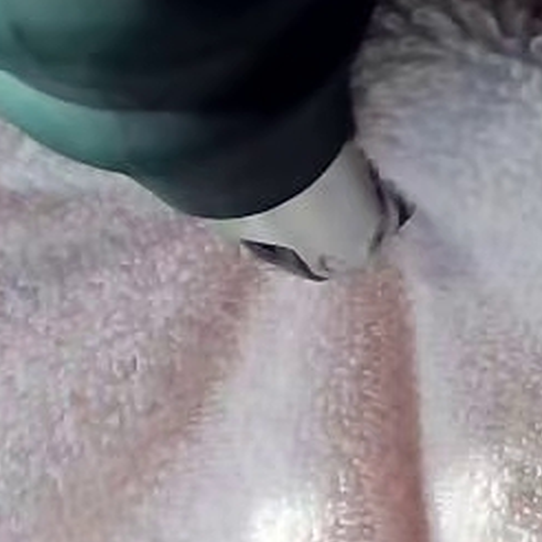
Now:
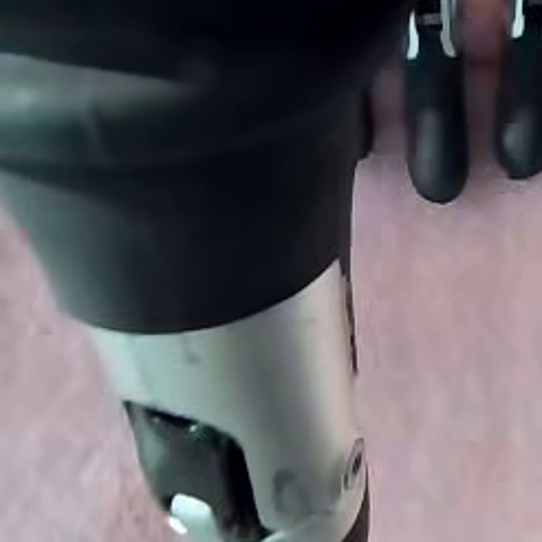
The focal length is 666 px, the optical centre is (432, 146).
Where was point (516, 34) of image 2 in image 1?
moved
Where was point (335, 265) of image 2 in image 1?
on the gripper
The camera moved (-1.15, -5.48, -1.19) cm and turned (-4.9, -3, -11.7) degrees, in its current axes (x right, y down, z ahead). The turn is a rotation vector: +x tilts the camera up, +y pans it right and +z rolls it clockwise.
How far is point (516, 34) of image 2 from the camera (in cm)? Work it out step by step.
Match in image 1: it moved, so can't triangulate
Depth by eye ≈ 15.2 cm
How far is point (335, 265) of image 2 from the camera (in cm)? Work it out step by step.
Match in image 1: it moves with the camera, so can't triangulate
Depth by eye ≈ 7.1 cm
